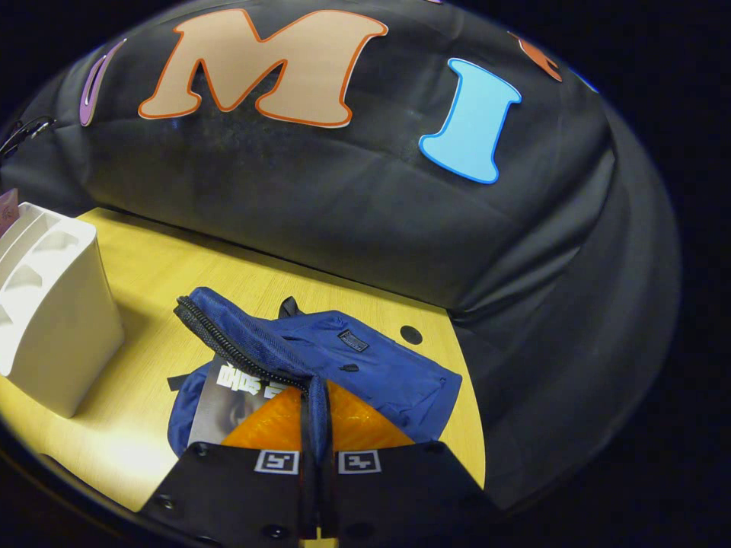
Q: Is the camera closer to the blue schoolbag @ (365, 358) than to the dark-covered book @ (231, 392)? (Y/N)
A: N
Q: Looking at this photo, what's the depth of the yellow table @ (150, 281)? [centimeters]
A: 30.5
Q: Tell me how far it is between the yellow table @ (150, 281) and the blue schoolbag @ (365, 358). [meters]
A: 0.403
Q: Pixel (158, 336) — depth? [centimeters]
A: 23.9
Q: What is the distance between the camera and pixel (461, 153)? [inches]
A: 14.1
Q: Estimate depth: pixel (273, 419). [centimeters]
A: 8.8
